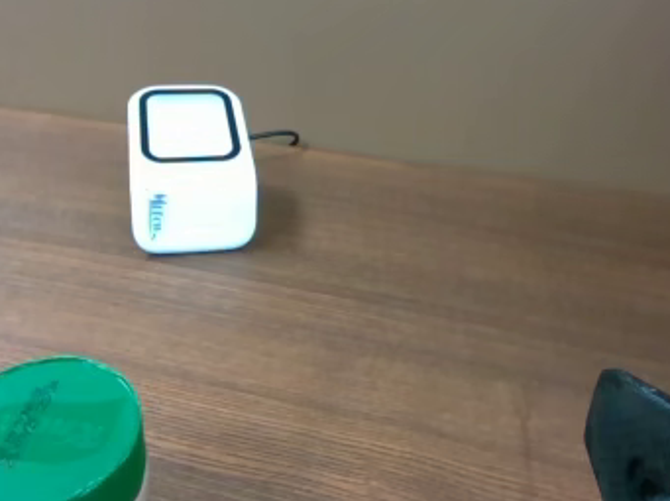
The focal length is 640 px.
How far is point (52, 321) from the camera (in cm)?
38.7
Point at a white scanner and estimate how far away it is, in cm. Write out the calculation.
Pixel: (193, 167)
Opposite edges: (131, 170), (255, 166)
Size in pixels = √((255 − 131)² + (170 − 166)²) = 124 px
Actual size ≈ 8.7 cm
Depth = focal length × actual size ÷ size in pixels = 640 × 8.7 ÷ 124 = 44.9 cm
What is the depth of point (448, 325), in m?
0.405
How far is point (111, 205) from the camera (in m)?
0.518
